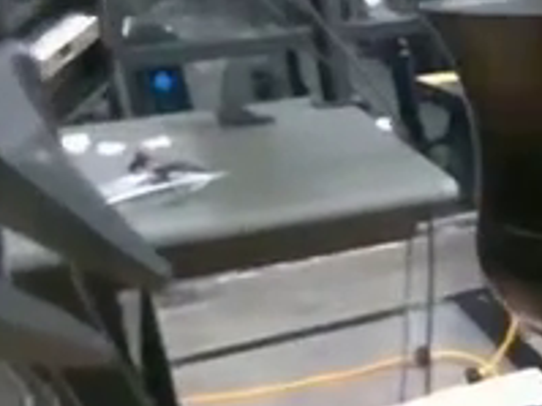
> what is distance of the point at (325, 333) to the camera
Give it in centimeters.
Estimated at 312.9 centimeters.
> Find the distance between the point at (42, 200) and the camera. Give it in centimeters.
The point at (42, 200) sits about 28.0 centimeters away.
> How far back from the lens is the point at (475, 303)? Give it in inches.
Looks like 123.1 inches.
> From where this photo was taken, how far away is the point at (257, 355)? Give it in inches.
120.5 inches, roughly.
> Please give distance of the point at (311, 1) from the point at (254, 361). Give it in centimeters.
~187.0 centimeters
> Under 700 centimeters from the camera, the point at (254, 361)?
yes
